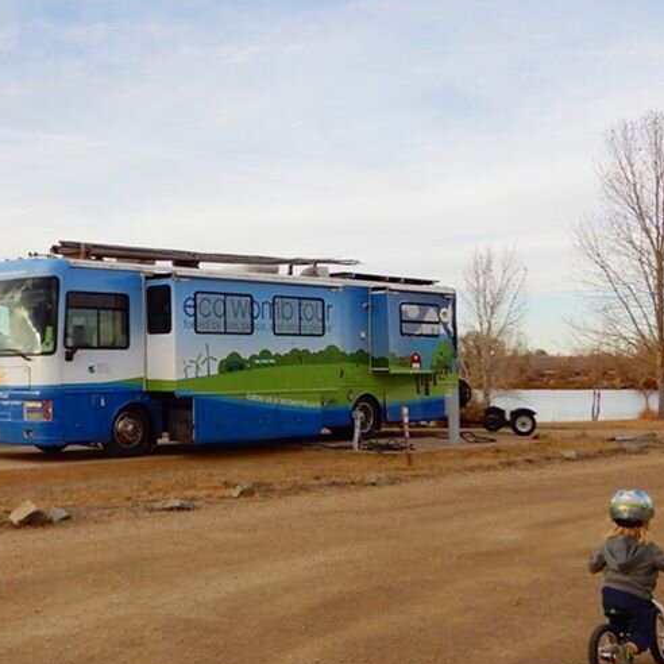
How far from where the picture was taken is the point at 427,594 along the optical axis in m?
8.48

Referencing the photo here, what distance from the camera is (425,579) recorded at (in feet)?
29.6

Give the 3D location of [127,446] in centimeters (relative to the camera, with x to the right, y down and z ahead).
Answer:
(-332, 185, 1855)

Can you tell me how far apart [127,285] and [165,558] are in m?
9.27

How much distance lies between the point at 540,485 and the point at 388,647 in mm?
9135

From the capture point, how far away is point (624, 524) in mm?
6414

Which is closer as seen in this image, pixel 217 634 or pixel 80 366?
pixel 217 634

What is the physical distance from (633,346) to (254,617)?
36.7 metres

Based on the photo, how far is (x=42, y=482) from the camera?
15930mm

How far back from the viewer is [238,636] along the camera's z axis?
7199mm

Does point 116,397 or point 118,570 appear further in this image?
point 116,397

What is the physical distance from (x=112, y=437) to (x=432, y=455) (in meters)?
5.50

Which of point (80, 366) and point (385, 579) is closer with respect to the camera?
point (385, 579)

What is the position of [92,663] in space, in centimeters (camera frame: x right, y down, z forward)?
(-137, 189, 655)

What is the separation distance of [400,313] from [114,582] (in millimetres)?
13961

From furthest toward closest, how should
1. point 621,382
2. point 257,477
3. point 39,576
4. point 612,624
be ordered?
point 621,382
point 257,477
point 39,576
point 612,624

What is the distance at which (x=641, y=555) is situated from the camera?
20.7 ft

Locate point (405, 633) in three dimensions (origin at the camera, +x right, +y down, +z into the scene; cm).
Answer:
(46, 191, 731)

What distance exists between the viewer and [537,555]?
33.3ft

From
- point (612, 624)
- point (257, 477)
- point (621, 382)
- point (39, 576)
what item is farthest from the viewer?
point (621, 382)

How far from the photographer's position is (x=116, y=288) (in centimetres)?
1839

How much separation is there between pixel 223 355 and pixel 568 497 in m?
6.97

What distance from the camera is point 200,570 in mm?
9360
